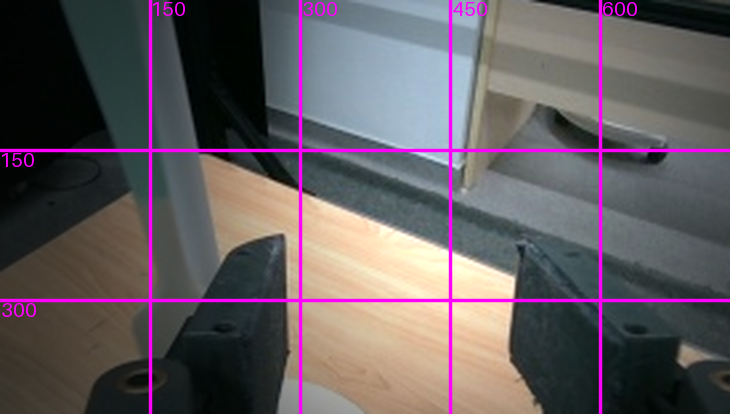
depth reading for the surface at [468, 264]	0.61m
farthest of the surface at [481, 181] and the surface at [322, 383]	the surface at [481, 181]
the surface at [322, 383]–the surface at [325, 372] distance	0.01m
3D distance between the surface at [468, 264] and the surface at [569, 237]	1.07m
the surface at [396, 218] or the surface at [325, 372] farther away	the surface at [396, 218]
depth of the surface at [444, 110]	1.64m
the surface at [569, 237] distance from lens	1.58m
